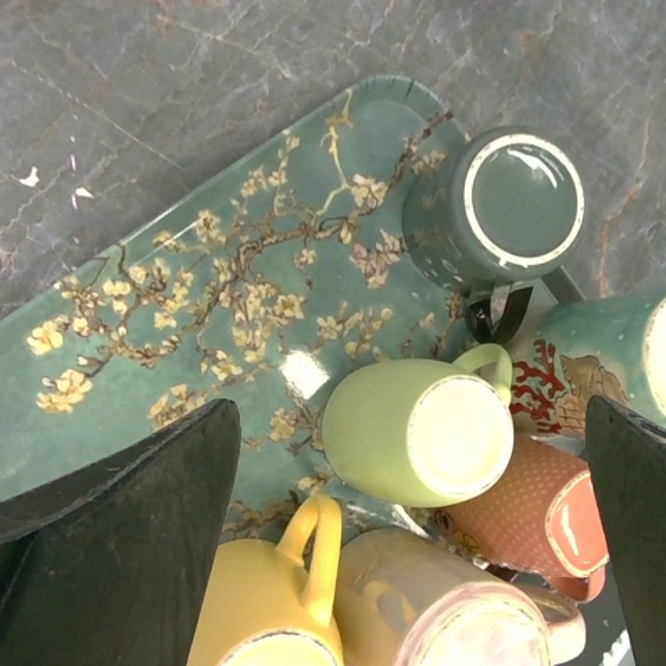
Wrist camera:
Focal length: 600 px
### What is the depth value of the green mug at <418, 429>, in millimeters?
Roughly 272 millimeters.

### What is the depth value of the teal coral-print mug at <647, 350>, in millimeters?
Roughly 288 millimeters.

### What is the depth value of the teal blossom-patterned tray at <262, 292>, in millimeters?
Roughly 353 millimeters.

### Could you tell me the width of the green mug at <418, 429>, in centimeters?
I'd put it at 7.3 centimeters.

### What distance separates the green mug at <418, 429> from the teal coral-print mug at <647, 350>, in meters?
The distance is about 0.117 meters.

